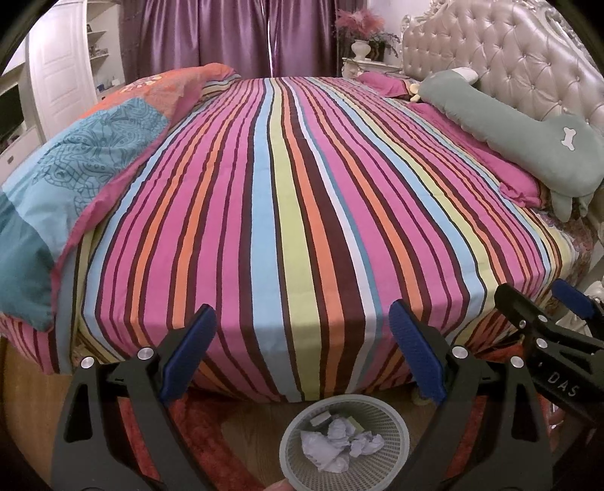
> Say the depth of the bed at column 302, row 211. Report lengths in cm.
32.4cm
> Let me know the depth of the point at column 437, row 423. Report lengths in cm.
4.0cm
> how far apart the bed at column 302, row 211 and the point at column 164, row 346
Report lengths in cm.
27.3cm
> The point at column 244, row 419 and the point at column 164, row 346: which one is nearer to the camera?
the point at column 164, row 346
> What distance separates the point at column 426, row 240 from the point at column 306, row 417, in cm?
39.3cm
> Does the point at column 381, row 136 lie farther from the camera than the point at column 256, row 326?
yes
> Between the point at column 256, row 326 and the point at column 437, row 423, how far is it, in cm?
20.7cm
